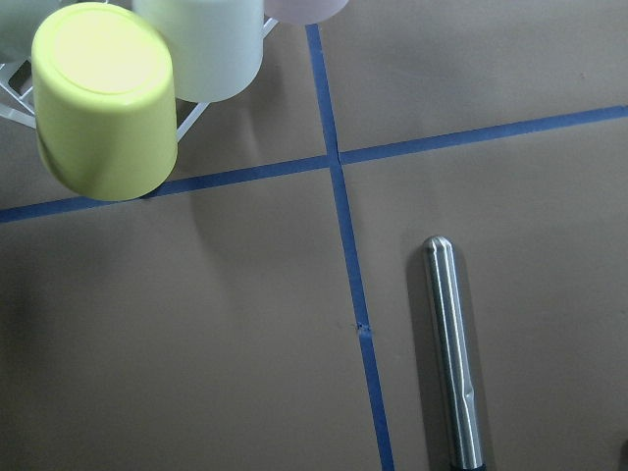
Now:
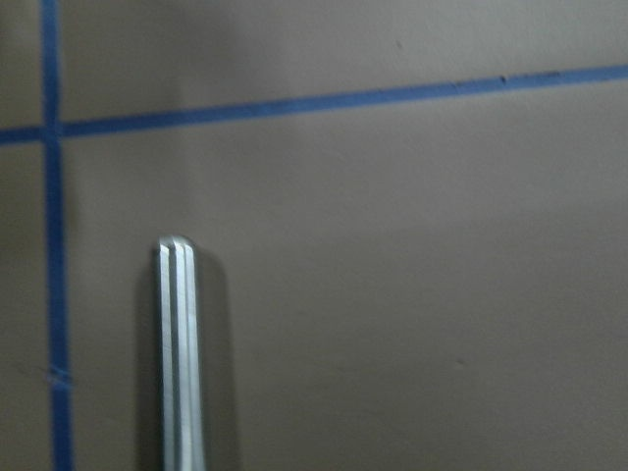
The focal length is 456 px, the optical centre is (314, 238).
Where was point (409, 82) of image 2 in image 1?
[589, 107]
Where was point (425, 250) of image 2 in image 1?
[599, 234]
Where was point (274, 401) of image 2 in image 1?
[501, 340]
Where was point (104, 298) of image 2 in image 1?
[386, 277]
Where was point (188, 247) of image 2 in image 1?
[449, 244]
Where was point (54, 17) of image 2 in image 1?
[323, 66]
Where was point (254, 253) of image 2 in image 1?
[483, 242]
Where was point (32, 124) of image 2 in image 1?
[320, 154]
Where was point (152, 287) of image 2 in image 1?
[417, 268]
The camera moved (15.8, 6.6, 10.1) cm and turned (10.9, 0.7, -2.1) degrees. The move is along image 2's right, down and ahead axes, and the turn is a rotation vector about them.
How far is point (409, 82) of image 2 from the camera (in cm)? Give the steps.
Match in image 1: (589, 107)
Lens distortion: small
Corrected for the turn = (589, 107) rotated by (-10.9, -0.7, 2.1) degrees = (575, 207)
Disparity in x = 575 - 409 = 166 px
Pixels from centre = 575 - 314 = 261 px
Depth = (focal length * move right - pixels from centre * move ahead) / disparity = (456 * 15.8 - 261 * 10.1) / 166 = (7204.8 - 2636.1) / 166 = 4568.7 / 166 = 27.5 cm
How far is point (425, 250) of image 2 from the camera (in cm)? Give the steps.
Match in image 1: (599, 234)
Lens distortion: small
Corrected for the turn = (599, 234) rotated by (-10.9, -0.7, 2.1) degrees = (595, 332)
Disparity in x = 595 - 425 = 170 px
Pixels from centre = 595 - 314 = 281 px
Depth = (focal length * move right - pixels from centre * move ahead) / disparity = (456 * 15.8 - 281 * 10.1) / 170 = (7204.8 - 2838.1) / 170 = 4366.7 / 170 = 25.7 cm
